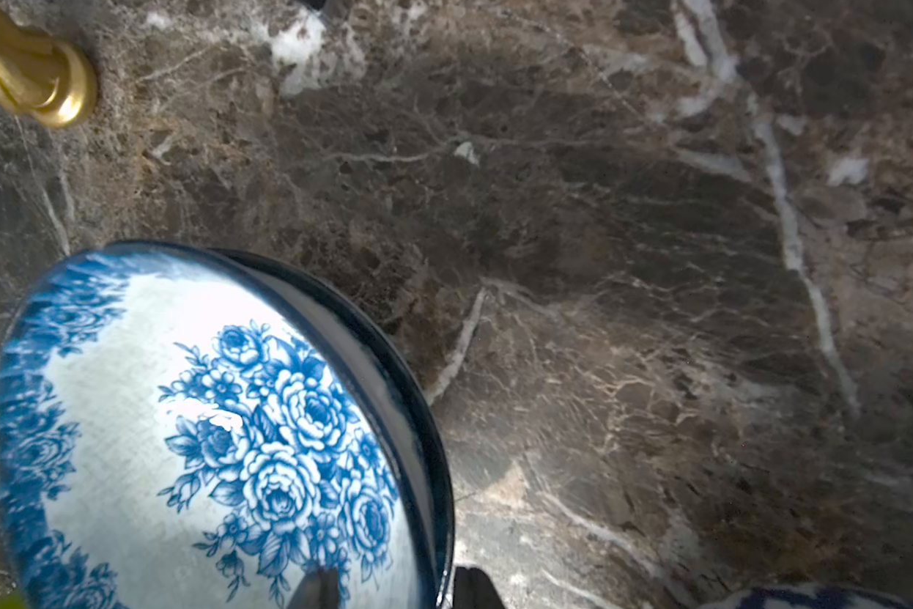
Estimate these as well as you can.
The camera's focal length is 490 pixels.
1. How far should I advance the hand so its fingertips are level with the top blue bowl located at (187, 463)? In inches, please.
roughly 2.0 inches
